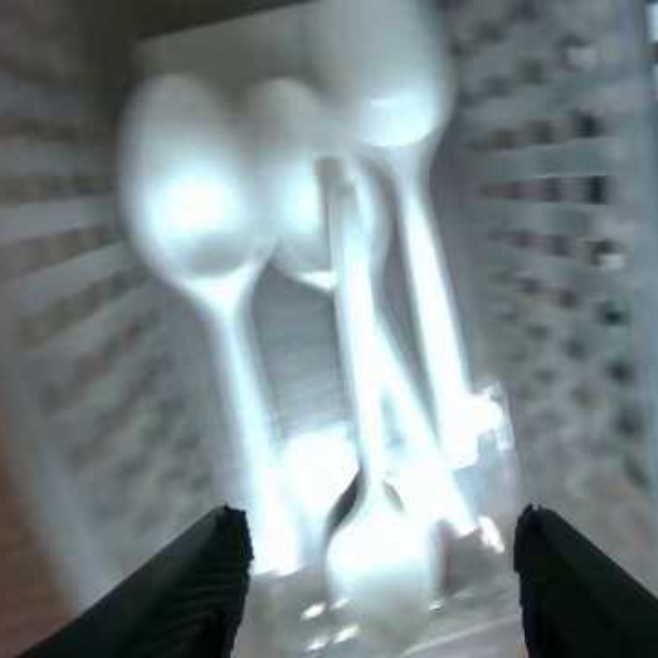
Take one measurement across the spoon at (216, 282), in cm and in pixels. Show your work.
Real size ≈ 16.5 cm
Opposite edges: (153, 79), (301, 555)
Apparent size = √((301 - 153)² + (555 - 79)²) = 498 px
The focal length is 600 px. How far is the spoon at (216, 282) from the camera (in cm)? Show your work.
Distance from the camera = focal length × real size / apparent size = 600 × 16.5 / 498 = 19.9 cm
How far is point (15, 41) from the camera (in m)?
0.164
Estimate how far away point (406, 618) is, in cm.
22.3
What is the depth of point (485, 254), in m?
0.196
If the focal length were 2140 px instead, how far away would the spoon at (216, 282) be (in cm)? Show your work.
Distance from the camera = focal length × real size / apparent size = 2140 × 16.5 / 498 = 70.9 cm
